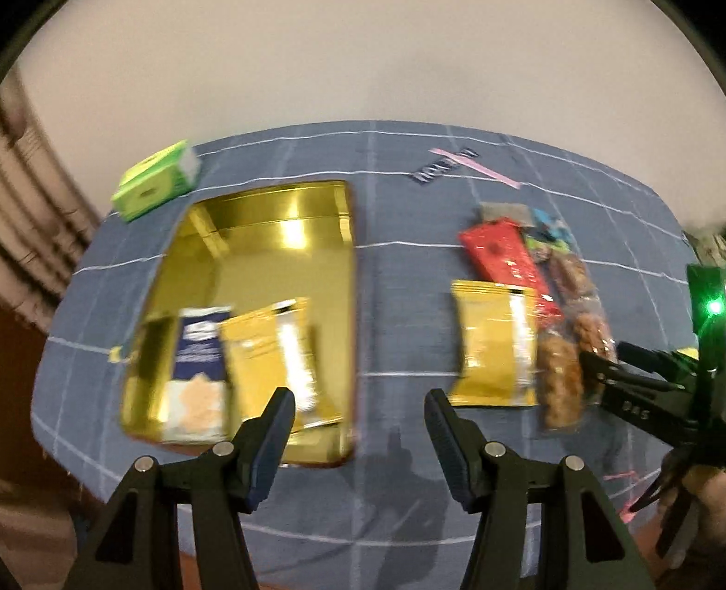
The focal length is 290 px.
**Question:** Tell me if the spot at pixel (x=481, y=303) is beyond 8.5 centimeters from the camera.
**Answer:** Yes.

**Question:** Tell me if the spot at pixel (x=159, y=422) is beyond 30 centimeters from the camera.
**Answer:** No.

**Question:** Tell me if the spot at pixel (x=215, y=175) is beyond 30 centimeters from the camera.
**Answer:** Yes.

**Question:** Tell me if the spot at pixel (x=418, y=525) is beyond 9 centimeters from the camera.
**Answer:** Yes.

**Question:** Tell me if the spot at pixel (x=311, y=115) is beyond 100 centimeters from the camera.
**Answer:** No.

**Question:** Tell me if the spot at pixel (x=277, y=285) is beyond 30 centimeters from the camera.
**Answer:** No.

